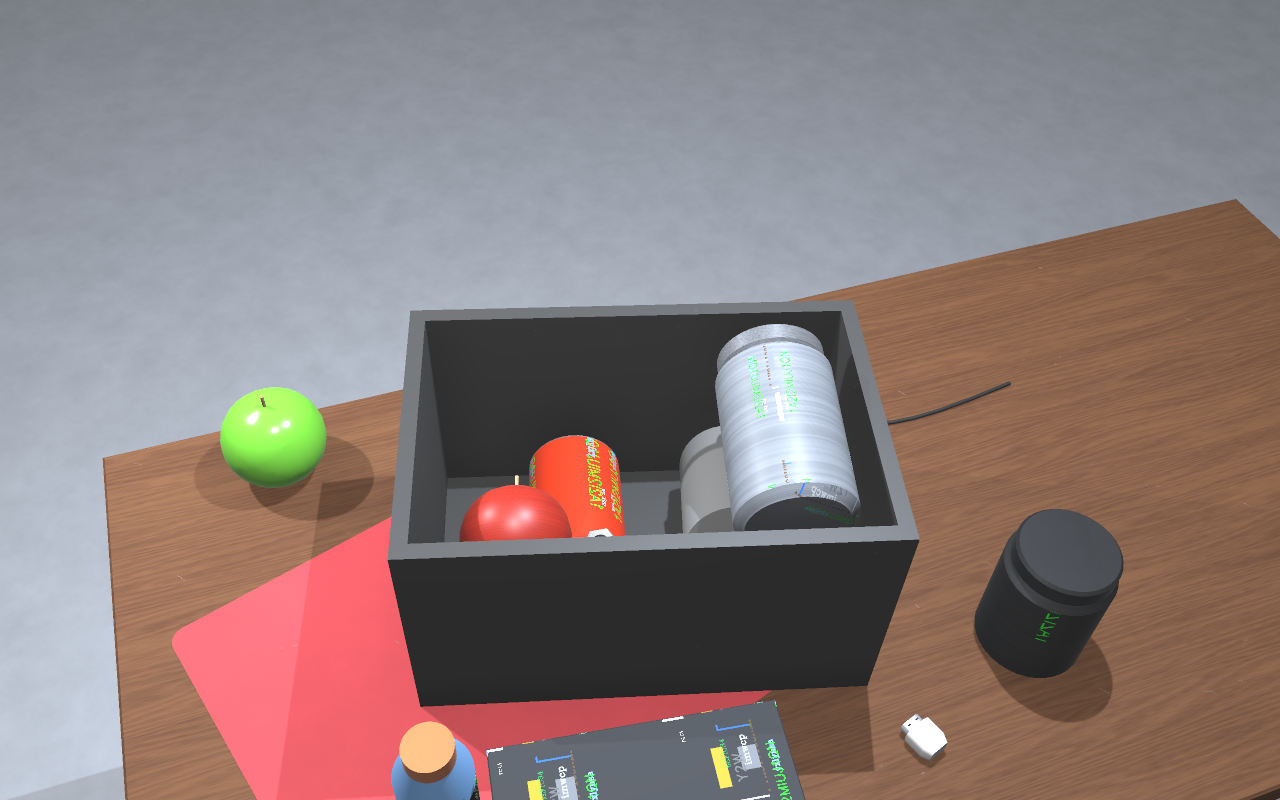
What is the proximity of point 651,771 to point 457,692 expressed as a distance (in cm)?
16.9

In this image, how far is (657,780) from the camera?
0.65 meters

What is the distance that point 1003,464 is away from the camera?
0.93 meters

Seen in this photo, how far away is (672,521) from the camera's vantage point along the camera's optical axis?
87.6cm

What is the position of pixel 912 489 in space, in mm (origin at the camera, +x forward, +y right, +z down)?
(908, 212, 70)

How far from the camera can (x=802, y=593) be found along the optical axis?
0.70 metres

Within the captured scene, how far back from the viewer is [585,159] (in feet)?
7.59

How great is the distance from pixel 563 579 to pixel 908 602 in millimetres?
292

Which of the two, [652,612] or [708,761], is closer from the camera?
[708,761]

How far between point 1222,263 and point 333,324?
1382 mm

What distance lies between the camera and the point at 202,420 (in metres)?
1.83

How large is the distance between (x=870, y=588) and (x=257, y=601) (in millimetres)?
425

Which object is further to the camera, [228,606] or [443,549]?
[228,606]

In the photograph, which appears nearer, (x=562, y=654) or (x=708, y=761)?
(x=708, y=761)

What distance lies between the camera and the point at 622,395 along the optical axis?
0.84 m

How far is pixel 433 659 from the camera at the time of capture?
72.7 cm

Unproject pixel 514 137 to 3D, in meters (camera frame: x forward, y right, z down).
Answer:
(2.355, -0.253, -0.529)
